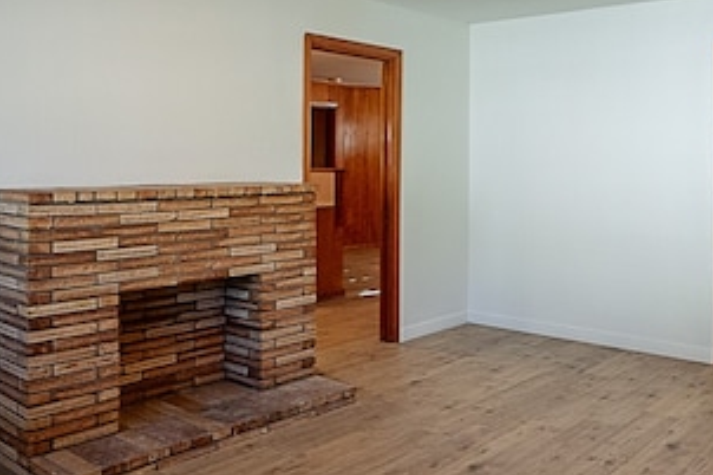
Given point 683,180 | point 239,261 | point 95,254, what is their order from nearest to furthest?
point 95,254 → point 239,261 → point 683,180

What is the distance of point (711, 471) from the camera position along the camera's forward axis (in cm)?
326

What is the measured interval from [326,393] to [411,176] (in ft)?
6.53

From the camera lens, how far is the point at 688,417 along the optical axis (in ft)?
12.9

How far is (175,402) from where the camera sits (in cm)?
393

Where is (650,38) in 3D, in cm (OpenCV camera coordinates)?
(199, -134, 497)

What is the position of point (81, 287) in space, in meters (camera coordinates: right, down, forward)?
(-1.11, 0.19, 3.21)

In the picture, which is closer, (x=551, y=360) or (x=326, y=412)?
(x=326, y=412)

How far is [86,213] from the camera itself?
3.17m

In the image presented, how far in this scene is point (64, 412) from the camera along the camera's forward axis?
3.28 m

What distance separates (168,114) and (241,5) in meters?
0.79

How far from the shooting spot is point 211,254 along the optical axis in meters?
3.67

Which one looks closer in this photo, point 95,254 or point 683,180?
point 95,254

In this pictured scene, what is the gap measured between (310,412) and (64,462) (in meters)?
1.19

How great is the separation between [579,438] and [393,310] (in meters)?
2.00

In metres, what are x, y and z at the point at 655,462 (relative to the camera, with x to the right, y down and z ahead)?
(1.28, 0.95, 3.36)

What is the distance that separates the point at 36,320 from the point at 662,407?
3.06m

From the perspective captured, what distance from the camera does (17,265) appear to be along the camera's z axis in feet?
10.4

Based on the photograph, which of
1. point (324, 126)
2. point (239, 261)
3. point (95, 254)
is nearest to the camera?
point (95, 254)

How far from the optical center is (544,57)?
5488mm

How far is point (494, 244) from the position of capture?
594 centimetres

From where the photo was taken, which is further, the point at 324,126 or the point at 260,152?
the point at 324,126

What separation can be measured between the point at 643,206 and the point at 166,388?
10.6ft
